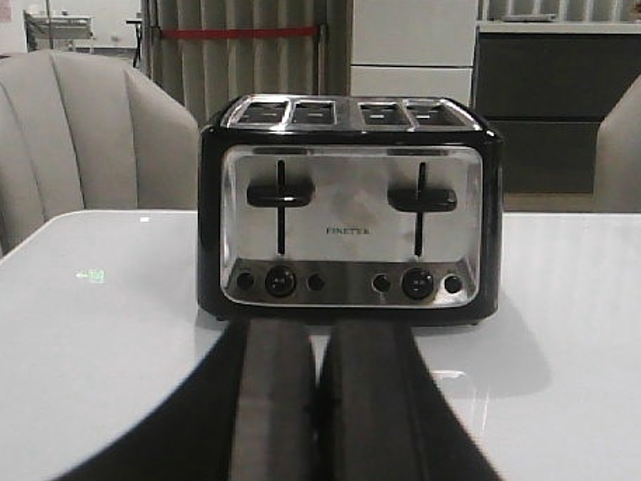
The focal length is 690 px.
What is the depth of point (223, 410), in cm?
8.9
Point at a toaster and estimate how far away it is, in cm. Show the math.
Location: (349, 206)
Edges: (198, 206), (501, 212)
Apparent span = sqrt((501 - 198)^2 + (212 - 206)^2) = 303 px
Physical span: about 25.1 cm
Depth = focal length * physical span / apparent span = 690 * 25.1 / 303 = 57.2 cm
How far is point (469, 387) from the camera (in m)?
0.51
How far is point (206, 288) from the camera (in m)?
0.59
